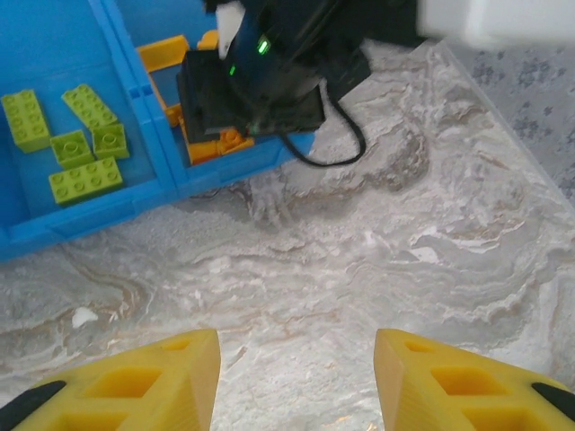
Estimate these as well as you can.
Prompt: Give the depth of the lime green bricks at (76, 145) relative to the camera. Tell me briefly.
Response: Close to 14.3 in.

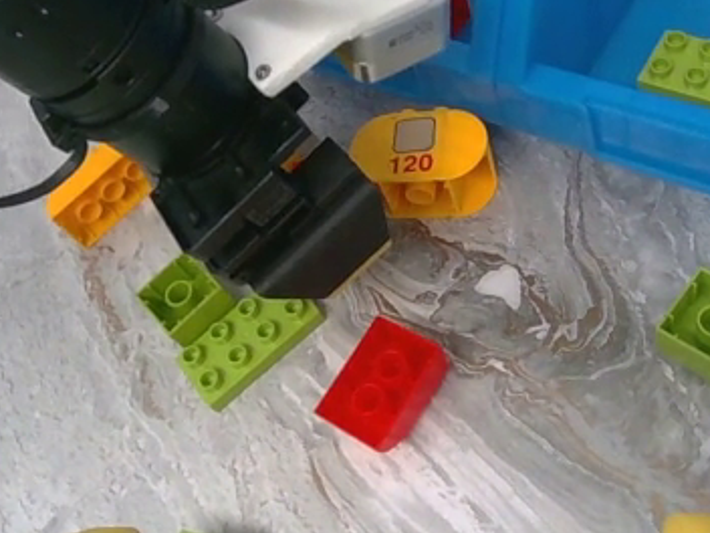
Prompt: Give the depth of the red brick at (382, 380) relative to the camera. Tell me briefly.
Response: Close to 12.3 in.

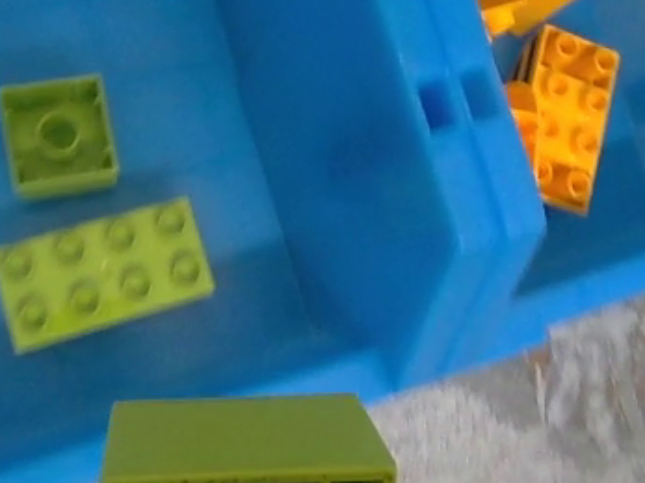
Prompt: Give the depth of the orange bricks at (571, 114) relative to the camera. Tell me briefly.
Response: Close to 10.9 in.

